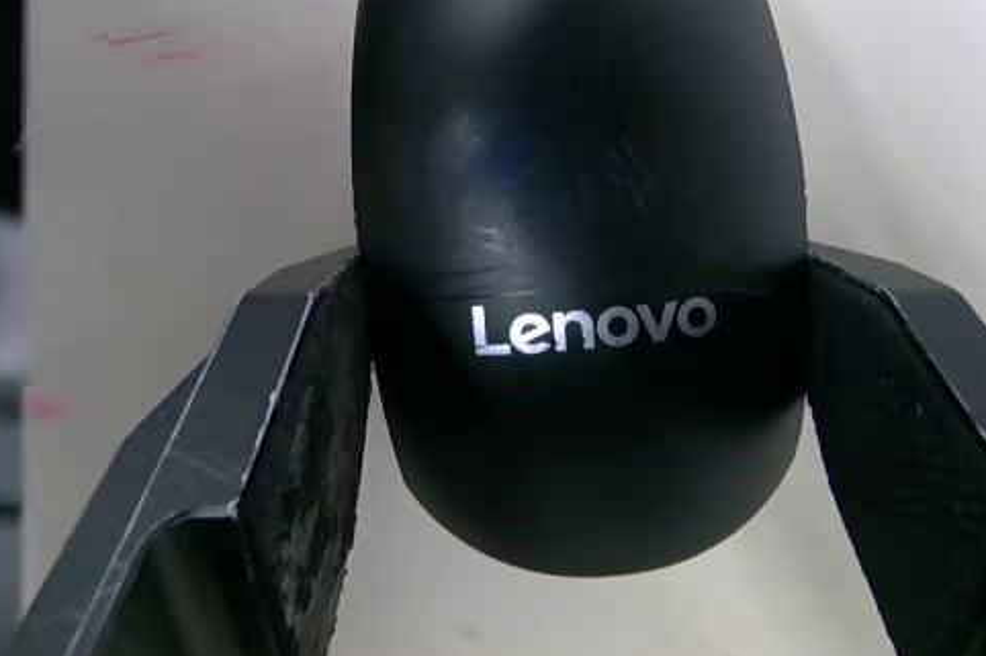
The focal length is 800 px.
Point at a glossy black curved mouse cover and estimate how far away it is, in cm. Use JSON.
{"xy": [575, 156], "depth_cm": 8.5}
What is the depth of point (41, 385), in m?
0.203
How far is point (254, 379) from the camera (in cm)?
6.3
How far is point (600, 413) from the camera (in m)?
0.081
